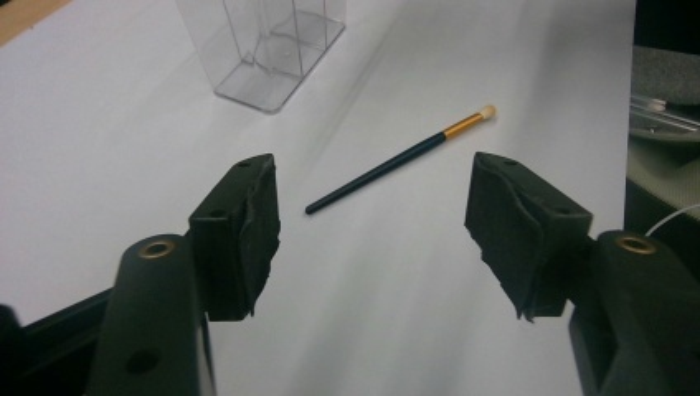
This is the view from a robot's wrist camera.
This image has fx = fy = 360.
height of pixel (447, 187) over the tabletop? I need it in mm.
0
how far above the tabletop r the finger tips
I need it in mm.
106
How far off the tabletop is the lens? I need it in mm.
196
